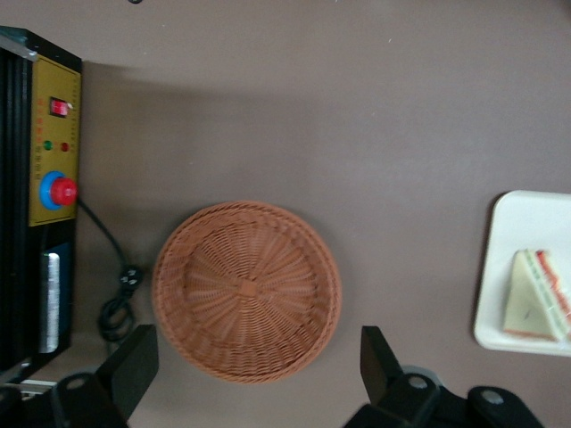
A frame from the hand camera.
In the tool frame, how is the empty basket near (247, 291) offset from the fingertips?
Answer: Left: 5.2 centimeters, down: 13.4 centimeters and forward: 39.3 centimeters.
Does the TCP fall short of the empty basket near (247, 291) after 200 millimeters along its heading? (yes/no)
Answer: Yes.
